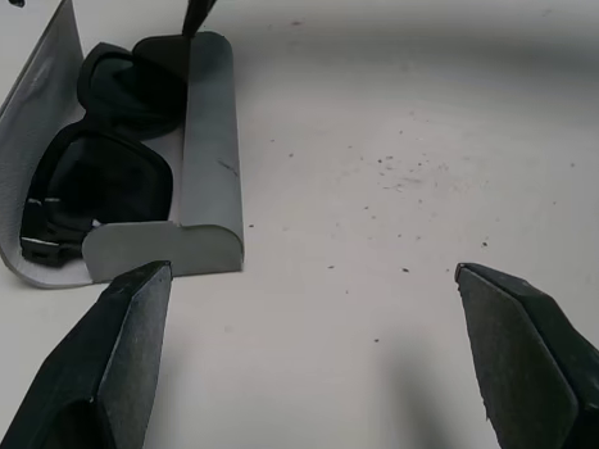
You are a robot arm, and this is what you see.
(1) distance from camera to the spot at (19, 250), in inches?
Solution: Close to 6.9 in.
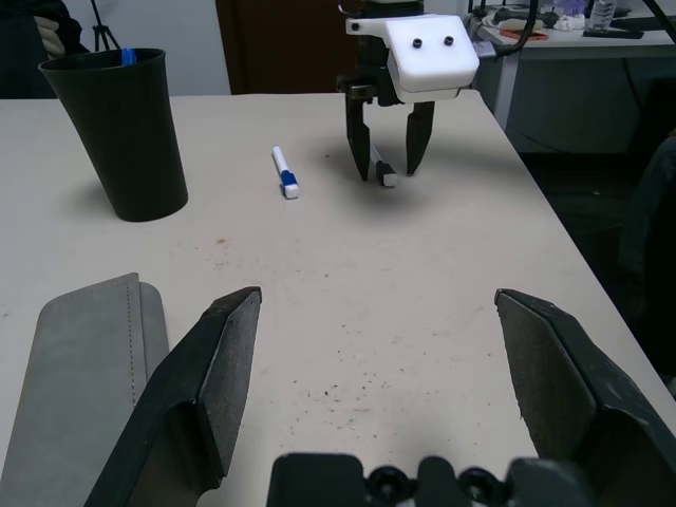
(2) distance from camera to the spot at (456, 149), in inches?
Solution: Close to 16.5 in.
